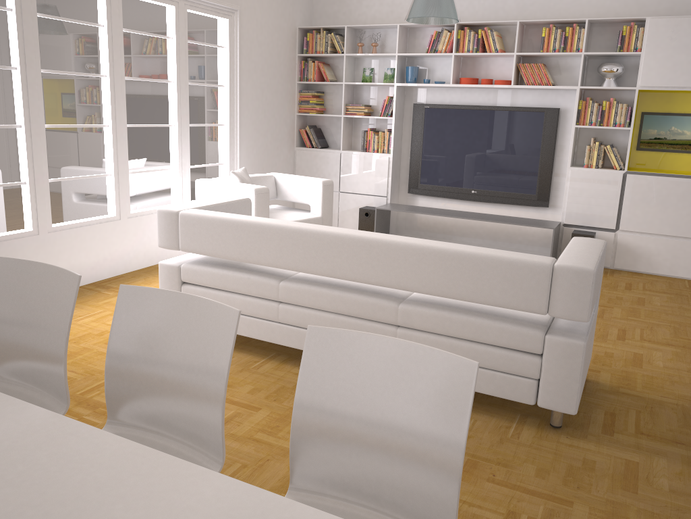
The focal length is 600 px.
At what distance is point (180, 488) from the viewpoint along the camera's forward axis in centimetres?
125

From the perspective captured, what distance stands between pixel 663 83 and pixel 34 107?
18.1ft

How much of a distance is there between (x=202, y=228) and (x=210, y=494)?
2582 millimetres

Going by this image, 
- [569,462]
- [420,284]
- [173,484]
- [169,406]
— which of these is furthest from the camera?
[420,284]

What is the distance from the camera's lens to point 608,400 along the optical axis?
3304mm

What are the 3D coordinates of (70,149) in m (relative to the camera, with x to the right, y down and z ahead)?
(-2.19, -0.77, 4.76)

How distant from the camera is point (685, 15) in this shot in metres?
5.87

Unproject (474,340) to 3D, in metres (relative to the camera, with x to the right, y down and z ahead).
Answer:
(0.65, 0.47, 3.02)

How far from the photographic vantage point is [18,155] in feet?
14.3

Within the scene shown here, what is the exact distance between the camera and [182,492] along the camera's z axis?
1.23 m

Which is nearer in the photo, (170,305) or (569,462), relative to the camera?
(170,305)

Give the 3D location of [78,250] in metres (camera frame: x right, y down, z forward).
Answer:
(-2.18, 0.03, 4.90)

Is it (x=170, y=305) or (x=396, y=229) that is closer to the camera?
(x=170, y=305)

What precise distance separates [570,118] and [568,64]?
562mm

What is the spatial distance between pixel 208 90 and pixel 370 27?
219cm

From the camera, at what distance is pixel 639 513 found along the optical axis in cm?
236

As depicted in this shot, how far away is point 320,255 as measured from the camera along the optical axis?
3323 millimetres

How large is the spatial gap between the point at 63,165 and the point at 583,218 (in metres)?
4.98

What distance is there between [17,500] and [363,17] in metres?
7.05

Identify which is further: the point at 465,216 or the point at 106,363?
the point at 465,216

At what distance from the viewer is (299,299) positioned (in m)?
3.45

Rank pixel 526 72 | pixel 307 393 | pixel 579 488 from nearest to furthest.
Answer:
pixel 307 393 < pixel 579 488 < pixel 526 72

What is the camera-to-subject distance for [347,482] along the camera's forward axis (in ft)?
5.26
